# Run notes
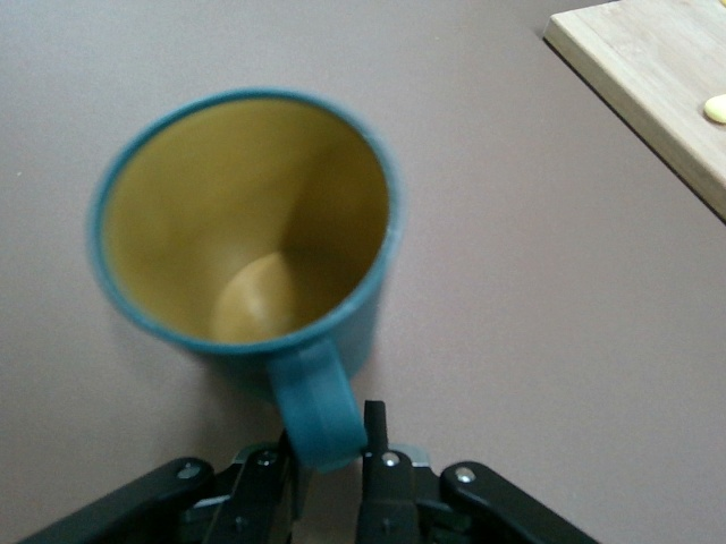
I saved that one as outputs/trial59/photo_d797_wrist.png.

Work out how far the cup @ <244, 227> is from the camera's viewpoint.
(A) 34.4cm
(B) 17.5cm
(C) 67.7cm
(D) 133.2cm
B
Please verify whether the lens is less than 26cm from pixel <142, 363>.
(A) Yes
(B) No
A
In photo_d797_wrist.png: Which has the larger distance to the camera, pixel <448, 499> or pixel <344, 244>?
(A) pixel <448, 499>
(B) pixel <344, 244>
B
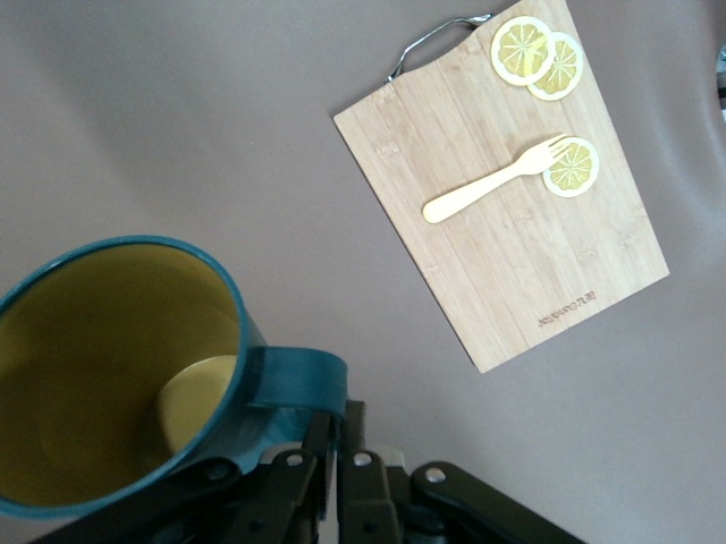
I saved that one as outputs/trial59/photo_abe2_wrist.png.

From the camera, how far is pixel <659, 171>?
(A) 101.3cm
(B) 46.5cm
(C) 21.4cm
B
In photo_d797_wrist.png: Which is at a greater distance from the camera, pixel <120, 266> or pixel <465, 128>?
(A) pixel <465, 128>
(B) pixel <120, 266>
A
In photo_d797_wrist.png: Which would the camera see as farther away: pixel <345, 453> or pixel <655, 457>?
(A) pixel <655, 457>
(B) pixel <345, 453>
A
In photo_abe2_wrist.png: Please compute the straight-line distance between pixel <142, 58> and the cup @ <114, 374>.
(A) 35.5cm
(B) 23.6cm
A
